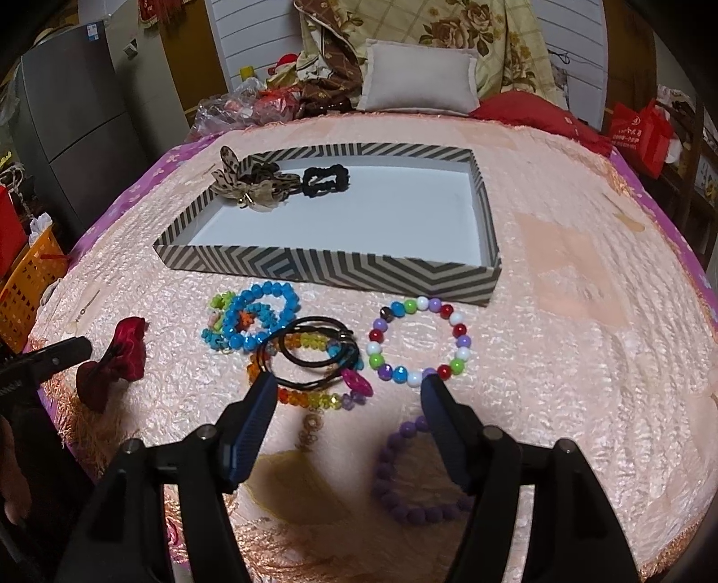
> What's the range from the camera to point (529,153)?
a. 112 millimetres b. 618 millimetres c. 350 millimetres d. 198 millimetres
c. 350 millimetres
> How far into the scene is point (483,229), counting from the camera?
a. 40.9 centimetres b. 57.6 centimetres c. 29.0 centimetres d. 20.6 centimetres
d. 20.6 centimetres
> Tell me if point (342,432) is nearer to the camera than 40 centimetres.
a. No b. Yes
b. Yes
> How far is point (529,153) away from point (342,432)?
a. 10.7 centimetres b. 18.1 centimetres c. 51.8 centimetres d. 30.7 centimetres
c. 51.8 centimetres
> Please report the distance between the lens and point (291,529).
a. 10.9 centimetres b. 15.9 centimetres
a. 10.9 centimetres
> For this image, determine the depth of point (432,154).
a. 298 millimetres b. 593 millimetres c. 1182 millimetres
a. 298 millimetres
